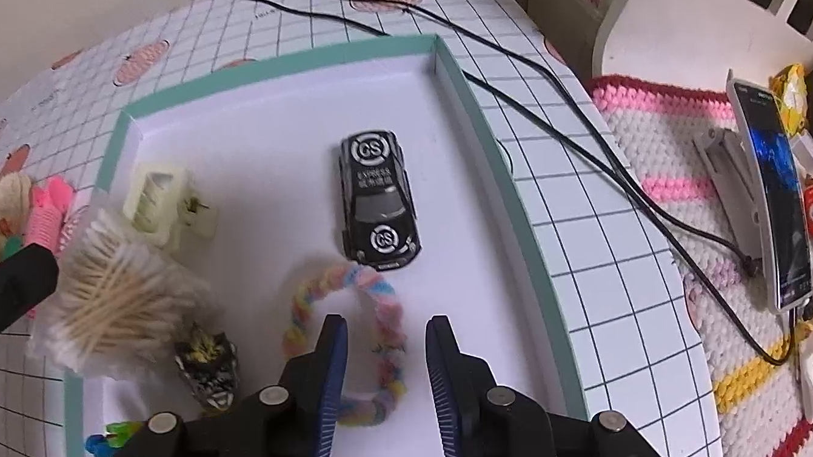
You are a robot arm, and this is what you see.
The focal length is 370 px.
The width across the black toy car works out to 0.03 m.
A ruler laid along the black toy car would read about 0.07 m.
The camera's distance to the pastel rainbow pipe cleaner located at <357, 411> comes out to 0.13 m.
